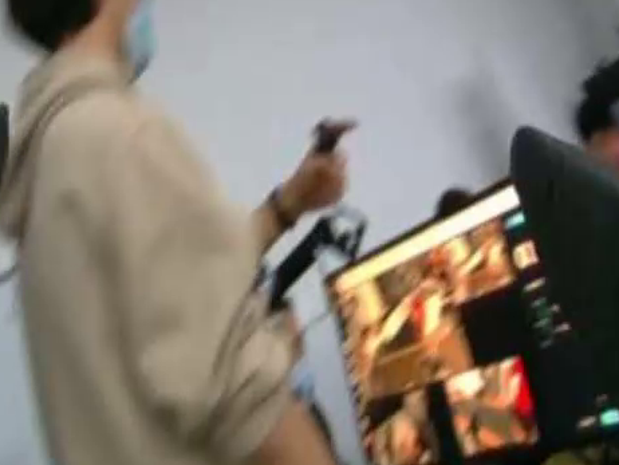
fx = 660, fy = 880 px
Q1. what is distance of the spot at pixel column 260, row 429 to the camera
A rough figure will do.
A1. About 80 centimeters from the camera.

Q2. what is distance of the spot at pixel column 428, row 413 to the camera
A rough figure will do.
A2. About 148 centimeters from the camera.

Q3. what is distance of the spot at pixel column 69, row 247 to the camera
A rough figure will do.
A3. About 79 centimeters from the camera.

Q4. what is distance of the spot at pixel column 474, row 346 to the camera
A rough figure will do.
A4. About 136 centimeters from the camera.

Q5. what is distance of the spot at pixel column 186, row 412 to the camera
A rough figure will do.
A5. About 77 centimeters from the camera.

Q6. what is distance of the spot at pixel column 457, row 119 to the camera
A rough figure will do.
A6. About 453 centimeters from the camera.

